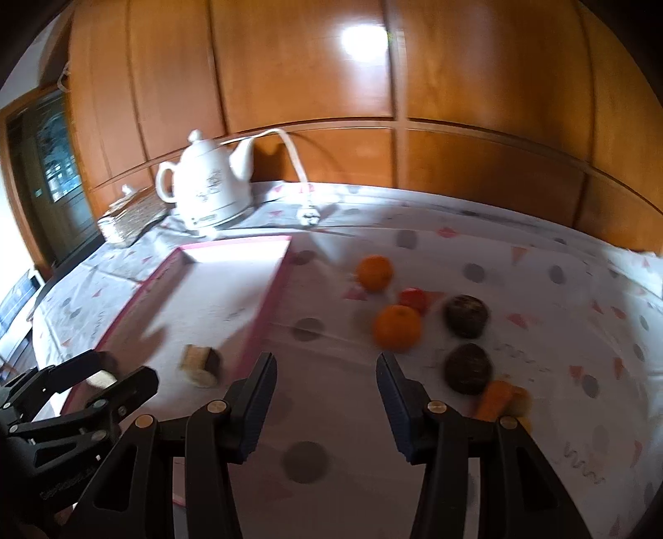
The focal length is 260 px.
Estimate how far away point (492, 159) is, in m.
0.334
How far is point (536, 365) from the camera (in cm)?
17.1
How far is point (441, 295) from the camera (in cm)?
25.7
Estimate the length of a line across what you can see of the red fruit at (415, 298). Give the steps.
True span ≈ 3.0 cm
Endpoints: (400, 291), (428, 305)
Span in pixels = √((428 - 400)² + (305 - 291)²) = 31 px
